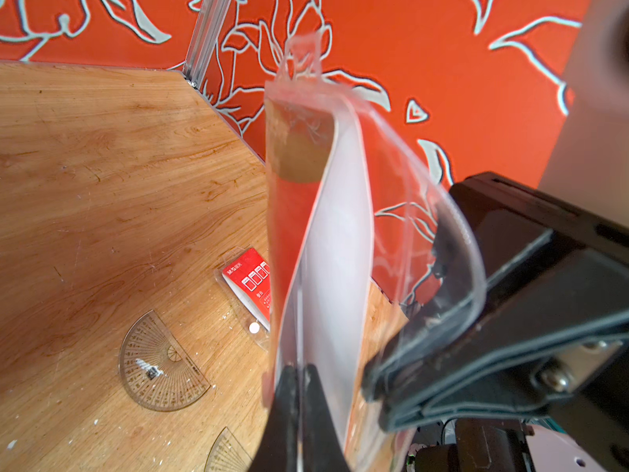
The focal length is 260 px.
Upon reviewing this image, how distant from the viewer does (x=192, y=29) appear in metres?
0.538

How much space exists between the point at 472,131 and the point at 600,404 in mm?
449

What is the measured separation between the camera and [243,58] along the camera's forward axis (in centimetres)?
55.9

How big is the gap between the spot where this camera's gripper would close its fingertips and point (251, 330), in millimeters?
259

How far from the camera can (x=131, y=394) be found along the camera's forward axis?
230mm

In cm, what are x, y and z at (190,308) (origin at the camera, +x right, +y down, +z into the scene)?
(-14.5, 7.9, 30.3)

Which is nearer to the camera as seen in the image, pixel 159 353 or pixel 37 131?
pixel 159 353

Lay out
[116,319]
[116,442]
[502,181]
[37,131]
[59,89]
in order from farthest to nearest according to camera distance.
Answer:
[59,89] > [37,131] > [116,319] > [116,442] > [502,181]

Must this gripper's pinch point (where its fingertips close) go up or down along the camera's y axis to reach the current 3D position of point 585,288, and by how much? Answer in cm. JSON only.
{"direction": "up", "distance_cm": 3.3}

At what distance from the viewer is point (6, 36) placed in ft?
1.063

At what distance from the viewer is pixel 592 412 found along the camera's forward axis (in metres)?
0.100

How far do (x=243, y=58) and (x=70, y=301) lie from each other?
1.752 feet

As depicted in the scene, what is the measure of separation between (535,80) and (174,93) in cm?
60.9

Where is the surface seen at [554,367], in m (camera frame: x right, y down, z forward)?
(0.085, 0.044, 0.101)

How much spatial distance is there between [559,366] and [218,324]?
0.299 metres

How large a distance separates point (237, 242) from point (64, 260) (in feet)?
0.654

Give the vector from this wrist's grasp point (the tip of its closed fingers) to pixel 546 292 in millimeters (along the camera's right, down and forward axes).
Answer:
(76, -32, -10)

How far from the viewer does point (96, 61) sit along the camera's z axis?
1.408 feet

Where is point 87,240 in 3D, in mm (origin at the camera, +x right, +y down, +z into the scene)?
(-247, 4, 273)

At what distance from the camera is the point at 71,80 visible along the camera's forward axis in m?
0.369

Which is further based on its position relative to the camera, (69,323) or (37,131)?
(37,131)

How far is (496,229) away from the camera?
10.5 centimetres

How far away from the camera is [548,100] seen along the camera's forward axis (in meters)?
0.401

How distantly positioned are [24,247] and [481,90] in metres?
0.615

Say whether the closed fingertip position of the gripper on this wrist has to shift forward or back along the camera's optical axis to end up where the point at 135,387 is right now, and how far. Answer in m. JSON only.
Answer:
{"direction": "forward", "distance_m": 0.138}

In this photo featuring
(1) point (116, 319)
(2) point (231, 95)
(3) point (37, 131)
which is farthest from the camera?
(2) point (231, 95)

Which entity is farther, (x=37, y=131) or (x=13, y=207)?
(x=37, y=131)
